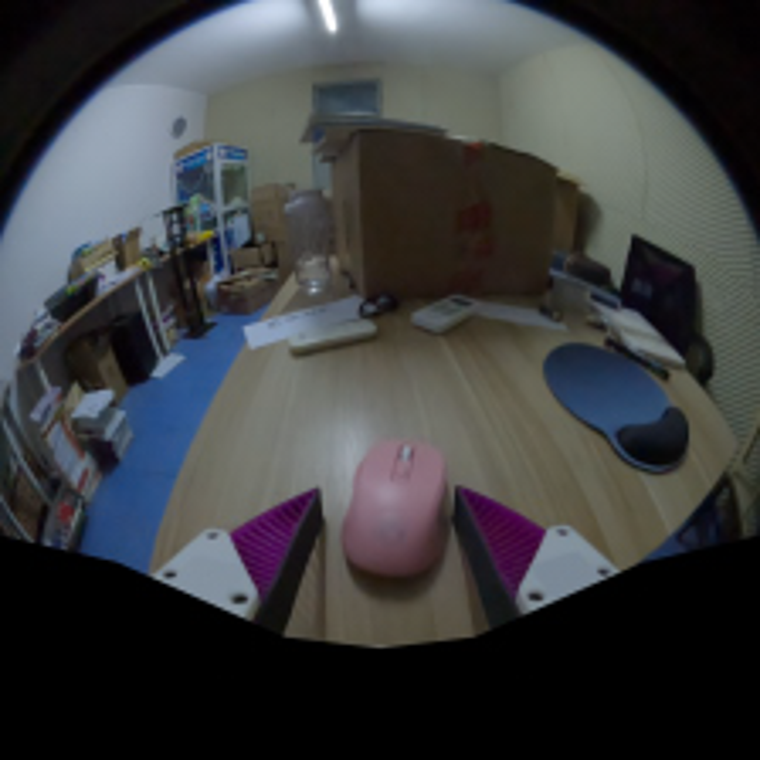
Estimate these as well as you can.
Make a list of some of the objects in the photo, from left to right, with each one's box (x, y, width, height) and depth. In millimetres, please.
cardboard box: [217, 268, 61, 48]; 2359 mm
cardboard box: [231, 241, 47, 30]; 2751 mm
white paper sheet: [244, 295, 119, 54]; 490 mm
cardboard box: [251, 183, 44, 58]; 2593 mm
clear plastic bottle: [285, 190, 47, 105]; 483 mm
white power strip: [288, 319, 89, 34]; 383 mm
cardboard box: [332, 129, 224, 170]; 435 mm
pink computer mouse: [343, 441, 101, 136]; 149 mm
white calculator: [411, 295, 67, 37]; 433 mm
white paper sheet: [478, 302, 89, 27]; 480 mm
cardboard box: [553, 173, 27, 81]; 1526 mm

